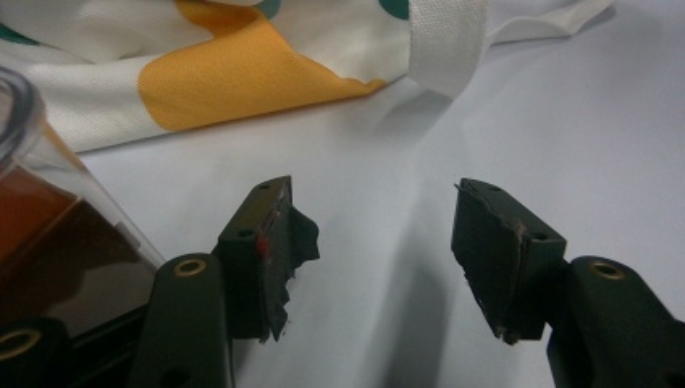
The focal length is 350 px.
viewer distance to the spot at pixel x=647, y=189: 0.143m
camera proximity the spot at pixel x=37, y=143 vs the spot at pixel x=37, y=25: The spot at pixel x=37, y=143
camera range to the spot at pixel x=310, y=23: 0.161m
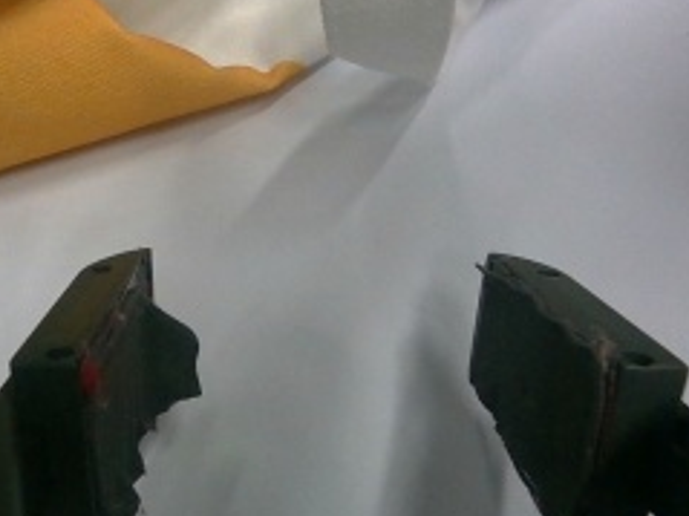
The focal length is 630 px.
viewer distance to the spot at pixel x=433, y=356: 0.124m
camera range to the spot at pixel x=275, y=38: 0.162m
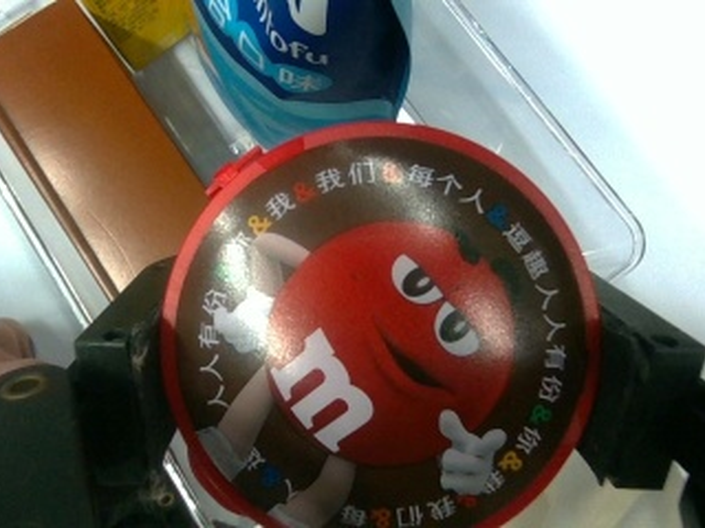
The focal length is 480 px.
viewer distance to the spot at pixel x=529, y=480: 0.077m
camera range to the spot at pixel x=408, y=139: 0.072m
